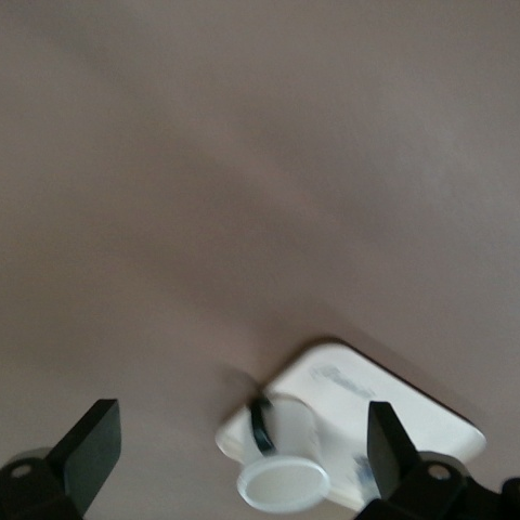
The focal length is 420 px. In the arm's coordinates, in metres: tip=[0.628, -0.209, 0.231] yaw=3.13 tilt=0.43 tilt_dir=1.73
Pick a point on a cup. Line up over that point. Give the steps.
Cup: pixel (284, 479)
Going straight down, the gripper lands at: (236, 204)
Offset right in the image ≈ 0.035 m
Offset up in the image ≈ -0.300 m
Image right, in the arm's axes = (cos(yaw), sin(yaw)) = (cos(3.13), sin(3.13)) = (-1.000, 0.012)
Image up, in the arm's axes = (-sin(yaw), cos(yaw)) = (-0.012, -1.000)
Move = offset right · image right + offset up · image up = 0.035 · (-1.000, 0.012) + (-0.300) · (-0.012, -1.000) = (-0.031, 0.300) m
Goal = tip + move = (0.628, -0.209) + (-0.031, 0.300) = (0.597, 0.091) m
Length of the move = √((-0.031)² + 0.300²) = 0.302 m
Lined up before the move (within 0.02 m)? 0.302 ≥ 0.02, so no
